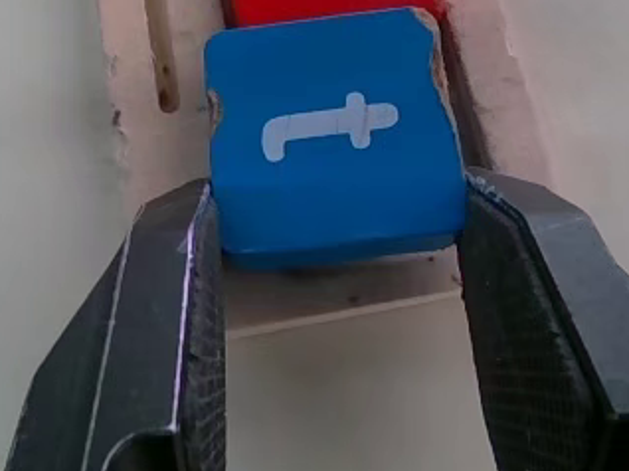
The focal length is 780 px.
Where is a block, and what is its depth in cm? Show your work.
Position in the image: (335, 147)
Opposite edges: (211, 156), (452, 125)
Size in the image = √((452 - 211)² + (156 - 125)²) = 243 px
True size ≈ 3.0 cm
Distance = focal length · true size / size in the image = 780 · 3.0 / 243 = 9.6 cm
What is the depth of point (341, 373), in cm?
9.6
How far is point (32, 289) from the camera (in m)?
0.10
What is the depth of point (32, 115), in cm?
11.4
